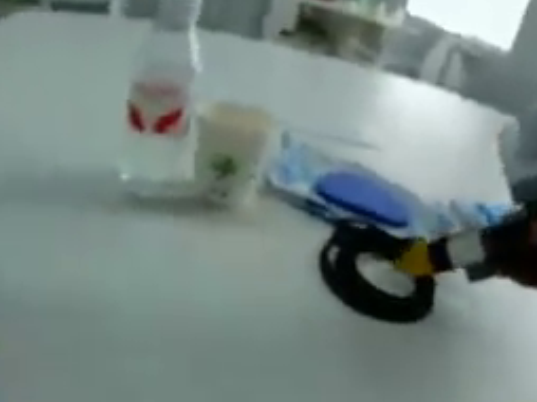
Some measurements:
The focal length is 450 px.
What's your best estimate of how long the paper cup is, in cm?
9.3 cm.
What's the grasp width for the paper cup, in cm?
5.9 cm.
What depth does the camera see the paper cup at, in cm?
35.7 cm.
